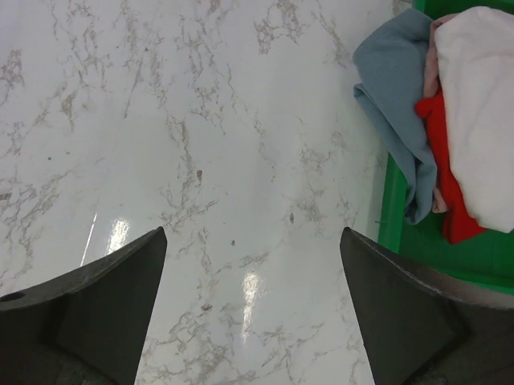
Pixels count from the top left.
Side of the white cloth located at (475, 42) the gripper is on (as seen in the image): left
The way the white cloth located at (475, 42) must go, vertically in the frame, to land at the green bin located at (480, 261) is down.
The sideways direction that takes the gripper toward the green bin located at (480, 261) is right.
